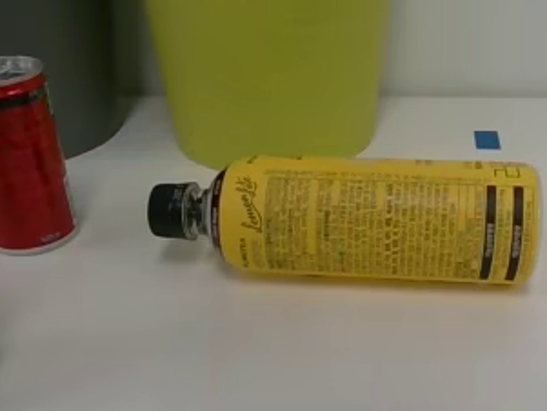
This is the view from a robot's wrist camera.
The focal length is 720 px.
- how wide the yellow-labelled plastic bottle is (cm)? A rough figure will do.
- Around 6 cm.
- What's the physical length of the yellow-labelled plastic bottle (cm)? A rough figure will do.
- Around 21 cm.
- So how far is the yellow-labelled plastic bottle seen at column 424, row 220 from the black cap seen at column 168, row 204 (cm)? A rough figure will do.
- Around 14 cm.
